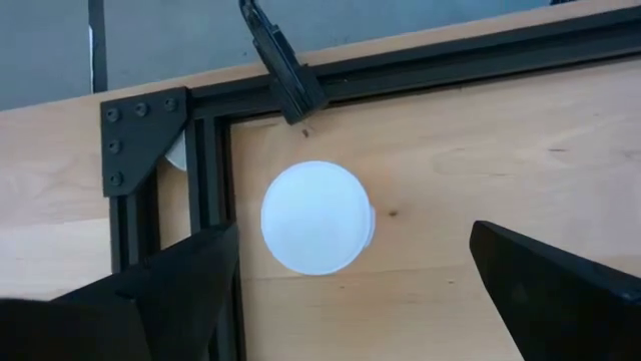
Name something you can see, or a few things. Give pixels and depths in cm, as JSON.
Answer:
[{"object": "white cap", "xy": [315, 218], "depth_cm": 12.7}]

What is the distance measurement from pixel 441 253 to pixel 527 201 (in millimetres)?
54

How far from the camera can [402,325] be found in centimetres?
18.2

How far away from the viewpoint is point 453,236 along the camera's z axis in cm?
18.1

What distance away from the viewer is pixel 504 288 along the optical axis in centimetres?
9.0

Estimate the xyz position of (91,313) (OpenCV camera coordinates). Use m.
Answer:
(-0.038, 0.021, 0.052)

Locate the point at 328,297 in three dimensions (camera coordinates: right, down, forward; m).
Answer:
(0.003, 0.067, 0.191)

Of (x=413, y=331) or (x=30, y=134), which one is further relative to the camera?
(x=30, y=134)

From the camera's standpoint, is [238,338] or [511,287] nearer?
[511,287]

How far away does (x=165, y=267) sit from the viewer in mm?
73

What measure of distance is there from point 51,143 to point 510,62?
310 millimetres

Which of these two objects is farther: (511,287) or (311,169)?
(311,169)

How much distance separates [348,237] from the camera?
125 millimetres

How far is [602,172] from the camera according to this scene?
16.9 centimetres

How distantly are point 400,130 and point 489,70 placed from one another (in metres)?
0.055

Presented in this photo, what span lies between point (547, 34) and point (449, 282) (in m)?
0.139

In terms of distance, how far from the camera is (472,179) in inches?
7.12

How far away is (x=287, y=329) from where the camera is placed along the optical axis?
19.4 centimetres
